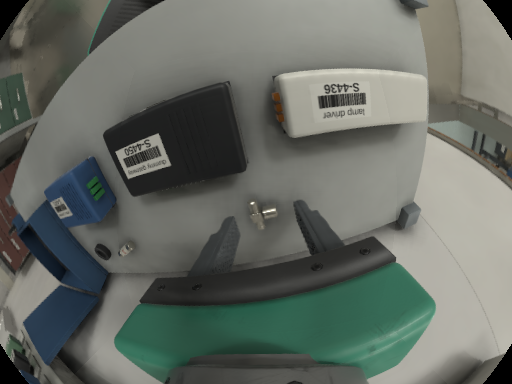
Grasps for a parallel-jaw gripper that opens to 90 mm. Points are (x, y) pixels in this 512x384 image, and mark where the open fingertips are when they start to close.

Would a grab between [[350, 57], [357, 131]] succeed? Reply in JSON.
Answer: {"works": true}

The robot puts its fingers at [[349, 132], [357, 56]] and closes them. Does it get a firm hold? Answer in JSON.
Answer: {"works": true}

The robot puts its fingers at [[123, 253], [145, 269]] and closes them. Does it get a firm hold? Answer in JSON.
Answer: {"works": false, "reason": "finger_hits_object"}

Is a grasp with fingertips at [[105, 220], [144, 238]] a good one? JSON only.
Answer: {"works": false, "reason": "misses"}

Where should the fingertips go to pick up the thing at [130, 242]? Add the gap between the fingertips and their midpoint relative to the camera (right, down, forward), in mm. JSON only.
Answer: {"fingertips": [[118, 241], [135, 253]], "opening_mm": 36, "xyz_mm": [-210, 91, 230]}

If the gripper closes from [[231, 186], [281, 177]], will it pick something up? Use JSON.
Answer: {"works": false, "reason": "misses"}

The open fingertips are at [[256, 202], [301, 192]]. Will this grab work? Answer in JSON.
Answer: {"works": false, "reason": "finger_hits_object"}

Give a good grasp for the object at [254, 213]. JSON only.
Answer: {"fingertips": [[241, 214], [286, 206]]}

